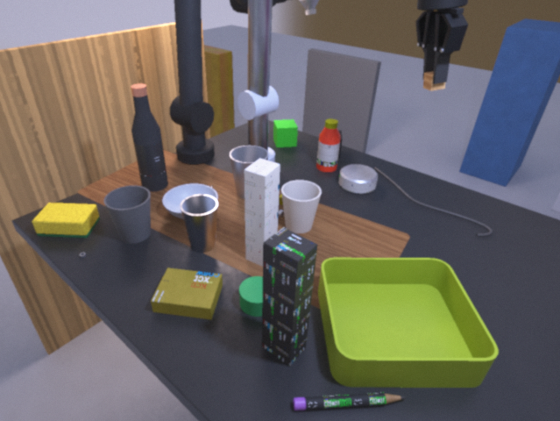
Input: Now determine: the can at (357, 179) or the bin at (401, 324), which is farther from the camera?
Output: can
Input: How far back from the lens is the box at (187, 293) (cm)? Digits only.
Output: 59.2
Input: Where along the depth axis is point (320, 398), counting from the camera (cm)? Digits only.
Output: 48.1
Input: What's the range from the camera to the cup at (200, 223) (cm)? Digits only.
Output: 65.9
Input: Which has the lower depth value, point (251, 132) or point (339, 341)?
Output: point (339, 341)
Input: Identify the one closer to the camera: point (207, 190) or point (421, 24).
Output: point (421, 24)
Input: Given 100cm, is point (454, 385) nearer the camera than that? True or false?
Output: True.
